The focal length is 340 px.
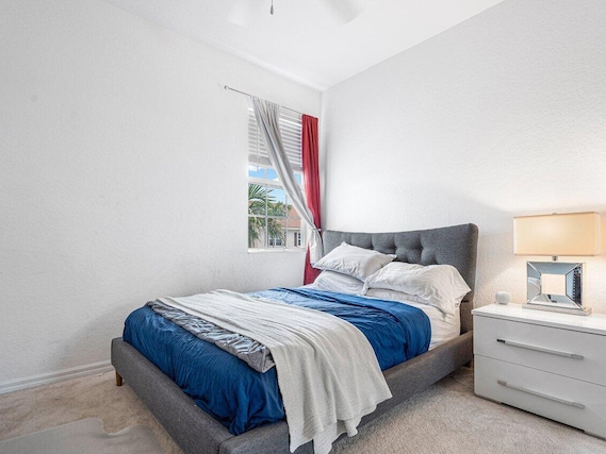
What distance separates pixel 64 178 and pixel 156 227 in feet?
2.49

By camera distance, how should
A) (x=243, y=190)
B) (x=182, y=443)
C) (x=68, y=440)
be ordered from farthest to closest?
(x=243, y=190) → (x=68, y=440) → (x=182, y=443)

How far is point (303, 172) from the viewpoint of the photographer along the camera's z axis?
4.13m

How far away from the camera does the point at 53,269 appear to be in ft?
8.51

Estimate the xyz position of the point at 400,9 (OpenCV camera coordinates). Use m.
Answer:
(0.81, -1.79, 2.77)

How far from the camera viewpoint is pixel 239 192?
359 cm

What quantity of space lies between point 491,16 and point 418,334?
264cm

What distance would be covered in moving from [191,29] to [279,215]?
6.73 feet

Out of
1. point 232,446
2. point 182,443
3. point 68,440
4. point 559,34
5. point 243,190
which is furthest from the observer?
point 243,190

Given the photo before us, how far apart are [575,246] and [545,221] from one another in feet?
0.70

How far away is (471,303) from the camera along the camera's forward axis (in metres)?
2.65

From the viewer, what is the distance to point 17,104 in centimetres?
249

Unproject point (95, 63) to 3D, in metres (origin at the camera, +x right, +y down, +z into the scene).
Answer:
(-1.67, -1.32, 2.79)

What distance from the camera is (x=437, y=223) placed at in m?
3.10

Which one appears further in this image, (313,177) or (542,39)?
(313,177)

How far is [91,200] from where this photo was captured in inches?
108

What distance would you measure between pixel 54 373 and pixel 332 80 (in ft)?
12.7

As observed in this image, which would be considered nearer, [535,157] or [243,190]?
[535,157]

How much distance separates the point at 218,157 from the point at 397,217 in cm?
191

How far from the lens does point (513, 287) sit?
2.56m

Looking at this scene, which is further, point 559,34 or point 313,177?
point 313,177

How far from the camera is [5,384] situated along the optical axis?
239 cm

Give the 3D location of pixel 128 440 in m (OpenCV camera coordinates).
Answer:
(-0.89, 1.09, 1.76)
